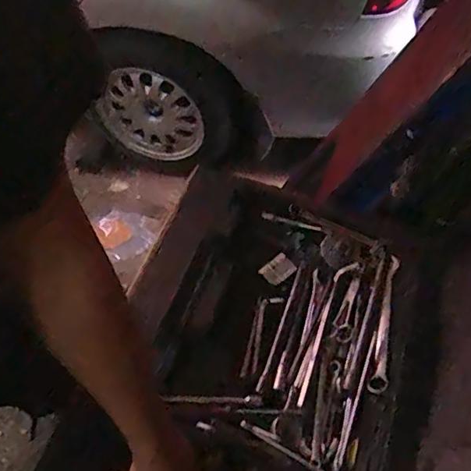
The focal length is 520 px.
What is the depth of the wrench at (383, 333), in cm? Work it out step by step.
Opposite edges: (398, 260), (376, 394)
True size across the view ≈ 21.2 cm
Size in pixels = √((398 − 376)² + (394 − 260)²) = 136 px
Distance = focal length × true size ÷ size in pixels = 520 × 21.2 ÷ 136 = 81.1 cm
